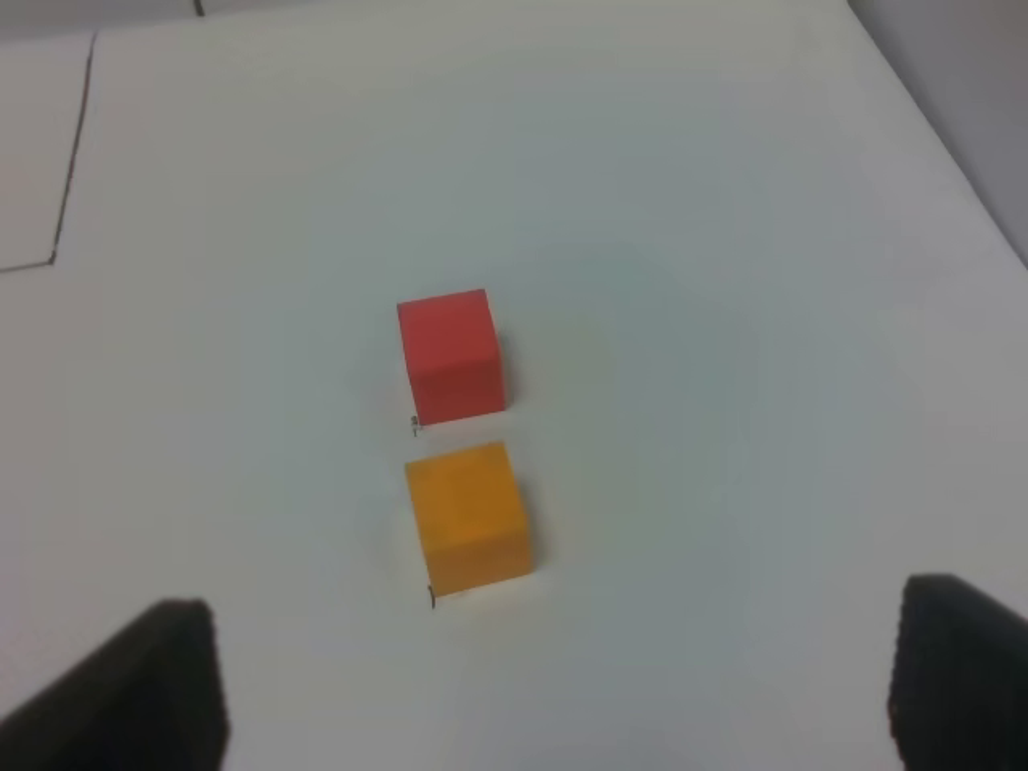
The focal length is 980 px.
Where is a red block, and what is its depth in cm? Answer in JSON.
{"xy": [452, 346], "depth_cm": 42.0}
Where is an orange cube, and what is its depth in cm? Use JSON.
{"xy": [469, 513], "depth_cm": 37.3}
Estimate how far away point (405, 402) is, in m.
0.462
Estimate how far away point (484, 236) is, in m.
0.534
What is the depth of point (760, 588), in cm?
39.5
